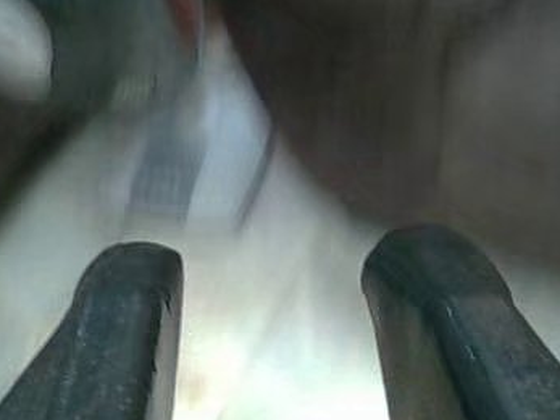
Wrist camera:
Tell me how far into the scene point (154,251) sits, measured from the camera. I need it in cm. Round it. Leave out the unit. 9
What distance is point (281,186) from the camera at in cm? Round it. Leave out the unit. 94
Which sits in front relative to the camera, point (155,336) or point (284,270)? point (155,336)
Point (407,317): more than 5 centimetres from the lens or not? Yes.
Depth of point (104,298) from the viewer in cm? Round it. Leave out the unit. 7
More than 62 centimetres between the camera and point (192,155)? Yes.
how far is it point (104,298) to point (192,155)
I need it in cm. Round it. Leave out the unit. 88
